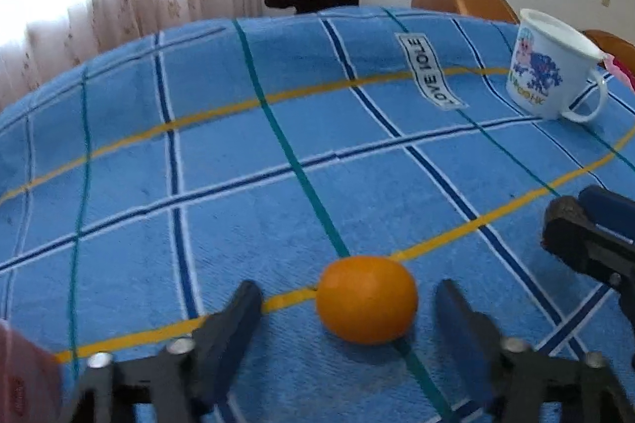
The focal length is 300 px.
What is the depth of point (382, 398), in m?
0.102
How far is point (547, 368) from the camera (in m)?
0.061
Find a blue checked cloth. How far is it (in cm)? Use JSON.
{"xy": [306, 127], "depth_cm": 20.8}
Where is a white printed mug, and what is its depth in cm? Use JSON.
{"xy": [553, 66], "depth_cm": 21.3}
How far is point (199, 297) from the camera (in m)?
0.123
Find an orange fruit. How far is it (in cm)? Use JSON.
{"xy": [367, 300], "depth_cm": 10.3}
